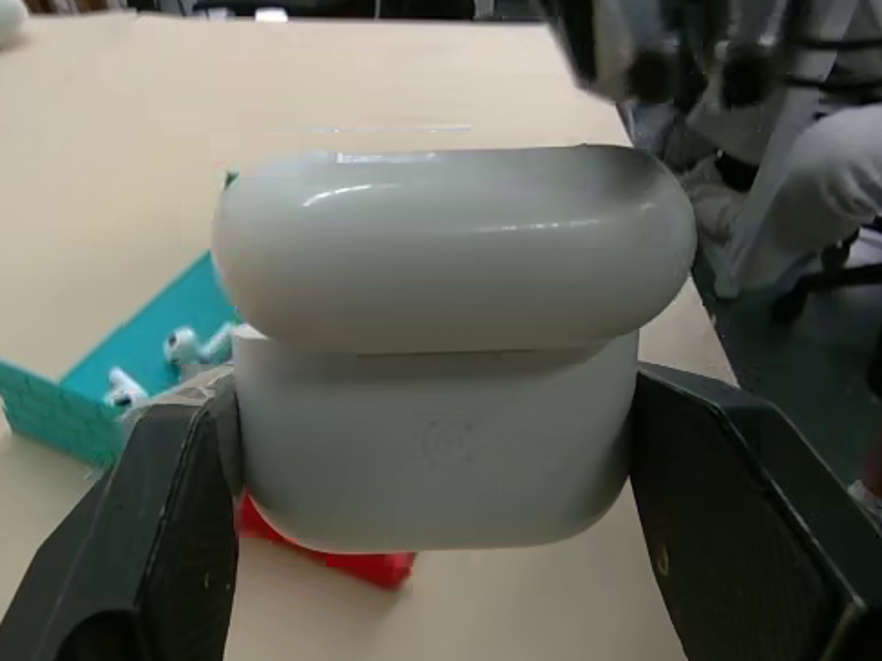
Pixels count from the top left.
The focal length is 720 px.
Operator: What gripper opening do I need for the white case at (446, 361) (inches)?
Robot: 1.9 inches
Operator: Give me the depth of the white case at (446, 361). Use inches.
Robot: 3.3 inches
